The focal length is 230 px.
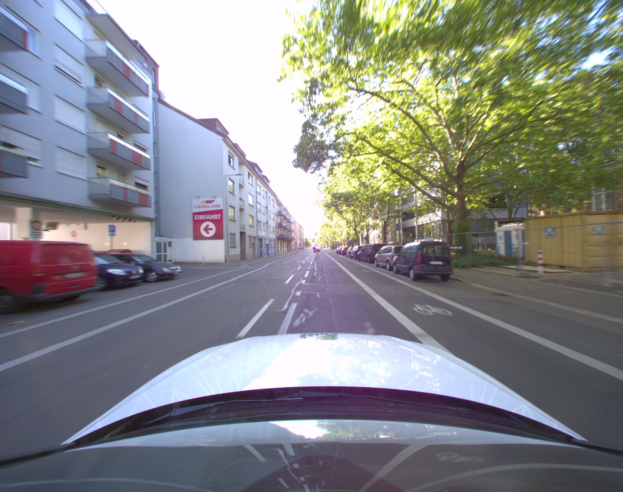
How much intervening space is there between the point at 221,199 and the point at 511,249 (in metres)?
23.4

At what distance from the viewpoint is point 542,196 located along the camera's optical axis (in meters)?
20.3

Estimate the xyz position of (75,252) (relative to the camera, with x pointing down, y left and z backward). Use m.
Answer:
(0.23, 7.34, -7.11)

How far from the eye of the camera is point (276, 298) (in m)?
6.91

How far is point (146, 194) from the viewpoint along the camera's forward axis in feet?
57.4

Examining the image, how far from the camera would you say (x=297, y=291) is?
773 cm

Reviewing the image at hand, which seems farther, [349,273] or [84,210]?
[84,210]

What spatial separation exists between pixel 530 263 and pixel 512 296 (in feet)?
26.3

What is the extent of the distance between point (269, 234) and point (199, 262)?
2130 centimetres

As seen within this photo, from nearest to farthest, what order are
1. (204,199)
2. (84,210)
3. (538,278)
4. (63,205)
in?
(538,278), (63,205), (84,210), (204,199)

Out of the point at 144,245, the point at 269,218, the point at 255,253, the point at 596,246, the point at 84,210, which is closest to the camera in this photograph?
the point at 596,246

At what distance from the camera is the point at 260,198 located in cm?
3771

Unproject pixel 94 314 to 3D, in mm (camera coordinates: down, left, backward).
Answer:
(1718, 5525, -5815)

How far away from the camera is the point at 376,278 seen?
10.6 metres

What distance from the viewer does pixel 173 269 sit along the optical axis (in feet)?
40.3

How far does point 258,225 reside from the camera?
120 ft

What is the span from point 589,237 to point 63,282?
19389mm

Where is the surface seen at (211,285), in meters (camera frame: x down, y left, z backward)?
(1.69, 4.42, -9.88)

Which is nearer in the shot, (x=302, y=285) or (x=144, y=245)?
(x=302, y=285)

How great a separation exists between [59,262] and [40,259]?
0.41 metres

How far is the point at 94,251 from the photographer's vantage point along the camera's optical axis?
7844mm

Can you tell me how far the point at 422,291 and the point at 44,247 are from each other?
11108mm
